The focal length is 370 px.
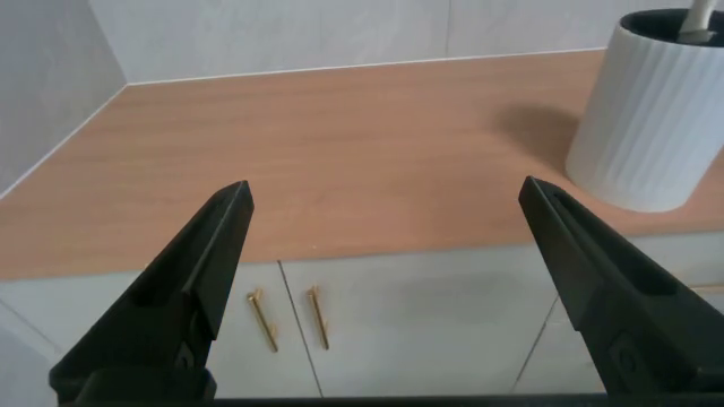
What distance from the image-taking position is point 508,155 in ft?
1.88

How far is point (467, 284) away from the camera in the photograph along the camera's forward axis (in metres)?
0.52

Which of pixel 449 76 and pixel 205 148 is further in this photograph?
pixel 449 76

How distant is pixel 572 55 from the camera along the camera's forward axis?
895 mm

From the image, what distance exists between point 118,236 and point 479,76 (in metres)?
0.77

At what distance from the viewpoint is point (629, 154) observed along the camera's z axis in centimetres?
42.6

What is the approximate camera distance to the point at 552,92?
742 millimetres

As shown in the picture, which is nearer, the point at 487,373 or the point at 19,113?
the point at 19,113

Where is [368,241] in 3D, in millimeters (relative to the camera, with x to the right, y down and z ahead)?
(11, 41, 443)

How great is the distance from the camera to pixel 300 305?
21.36 inches

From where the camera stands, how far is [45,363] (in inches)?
24.95

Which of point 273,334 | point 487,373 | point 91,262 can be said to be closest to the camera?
point 91,262

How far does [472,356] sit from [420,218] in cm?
37.4

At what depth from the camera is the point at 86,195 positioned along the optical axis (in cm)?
55.0

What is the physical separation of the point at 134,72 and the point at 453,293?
90.1 centimetres

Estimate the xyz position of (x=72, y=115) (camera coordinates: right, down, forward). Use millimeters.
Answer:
(-562, -180, 714)

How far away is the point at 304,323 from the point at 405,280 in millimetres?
188

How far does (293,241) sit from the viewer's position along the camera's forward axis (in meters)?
0.45

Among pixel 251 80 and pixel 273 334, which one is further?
pixel 251 80

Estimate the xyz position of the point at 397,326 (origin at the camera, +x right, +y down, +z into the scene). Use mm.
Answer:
(63, 193, 597)

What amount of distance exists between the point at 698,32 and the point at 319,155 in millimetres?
482

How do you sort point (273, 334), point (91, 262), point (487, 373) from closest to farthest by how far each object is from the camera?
point (91, 262) < point (273, 334) < point (487, 373)

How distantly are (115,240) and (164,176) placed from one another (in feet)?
0.45
